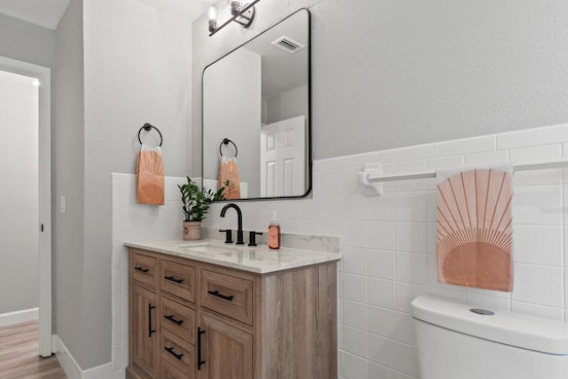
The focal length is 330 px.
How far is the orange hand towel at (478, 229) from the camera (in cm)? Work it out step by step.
Endpoints: (474, 169), (474, 288)
Real size ≈ 37.4 cm
Size in the image = 288 − 169 = 119 px
Depth = focal length × real size / size in the image = 330 × 37.4 / 119 = 103.7 cm
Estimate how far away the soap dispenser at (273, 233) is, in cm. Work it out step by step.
Endpoints: (274, 211), (273, 249)
Real size ≈ 19.8 cm
Size in the image = √((274 − 273)² + (249 − 211)²) = 38 px
Depth = focal length × real size / size in the image = 330 × 19.8 / 38 = 171.9 cm
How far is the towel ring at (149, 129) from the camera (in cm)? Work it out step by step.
Endpoints: (137, 135), (162, 135)
Real size ≈ 17.0 cm
Size in the image = 162 − 137 = 25 px
Depth = focal length × real size / size in the image = 330 × 17.0 / 25 = 224.4 cm
